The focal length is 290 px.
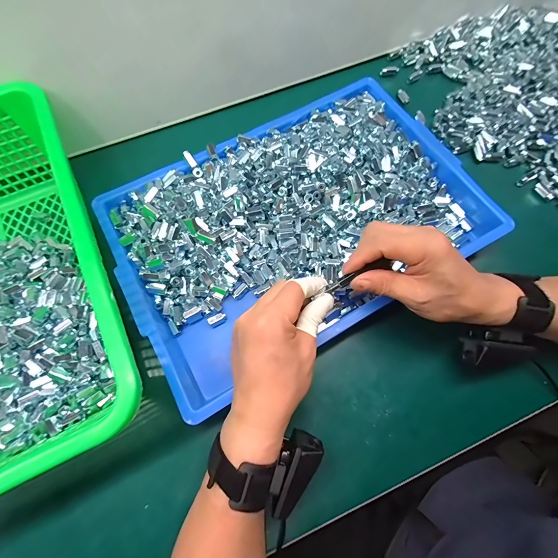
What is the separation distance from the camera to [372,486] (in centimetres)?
29.1

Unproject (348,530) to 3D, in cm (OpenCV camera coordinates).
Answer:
(8.9, 32.1, 37.4)

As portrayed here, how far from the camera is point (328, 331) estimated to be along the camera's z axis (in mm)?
302

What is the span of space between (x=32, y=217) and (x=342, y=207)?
16.38 inches

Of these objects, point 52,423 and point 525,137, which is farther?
point 525,137

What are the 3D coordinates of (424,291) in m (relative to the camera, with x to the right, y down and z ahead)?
(0.130, 0.011, 0.261)

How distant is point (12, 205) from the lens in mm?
402

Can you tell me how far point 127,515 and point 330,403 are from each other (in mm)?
228

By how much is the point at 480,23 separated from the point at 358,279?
1.858 ft

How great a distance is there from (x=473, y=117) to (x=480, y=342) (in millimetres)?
363

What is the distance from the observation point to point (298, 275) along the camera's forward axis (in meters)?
0.36

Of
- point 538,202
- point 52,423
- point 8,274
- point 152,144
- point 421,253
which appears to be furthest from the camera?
point 152,144

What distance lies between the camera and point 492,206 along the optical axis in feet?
1.16

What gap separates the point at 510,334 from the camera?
288 mm

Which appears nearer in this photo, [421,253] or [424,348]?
[421,253]

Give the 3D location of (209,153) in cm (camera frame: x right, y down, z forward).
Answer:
(-8.9, -16.1, 37.5)

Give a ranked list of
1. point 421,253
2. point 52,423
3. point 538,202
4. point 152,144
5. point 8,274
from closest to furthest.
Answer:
point 421,253 → point 52,423 → point 8,274 → point 538,202 → point 152,144

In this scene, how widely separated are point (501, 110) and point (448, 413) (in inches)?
17.98

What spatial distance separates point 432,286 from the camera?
0.843ft

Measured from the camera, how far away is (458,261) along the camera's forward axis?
25.8cm

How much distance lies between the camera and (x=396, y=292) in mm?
273

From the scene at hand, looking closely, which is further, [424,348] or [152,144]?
[152,144]

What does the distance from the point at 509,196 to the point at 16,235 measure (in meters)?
0.69
